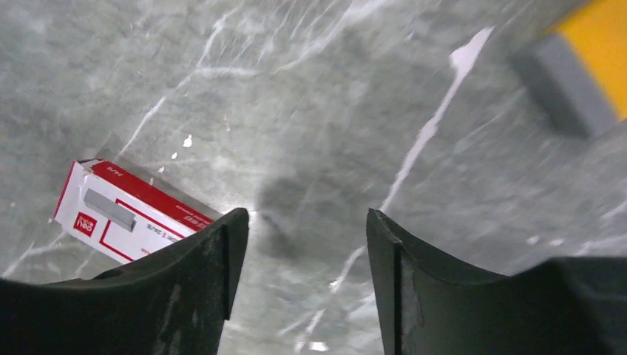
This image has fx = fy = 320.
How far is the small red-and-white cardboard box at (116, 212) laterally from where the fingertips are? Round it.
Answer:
left: 9 cm
